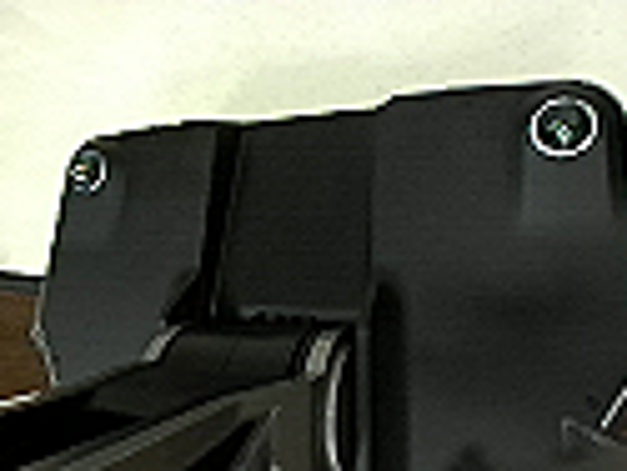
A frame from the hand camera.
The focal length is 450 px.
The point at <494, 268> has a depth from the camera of 0.393 metres.
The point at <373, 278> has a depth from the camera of 0.422 metres.
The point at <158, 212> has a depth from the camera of 0.545 metres.
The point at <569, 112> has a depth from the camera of 0.383 metres.
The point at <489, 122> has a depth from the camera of 0.416 metres.
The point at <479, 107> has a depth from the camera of 0.422 metres.
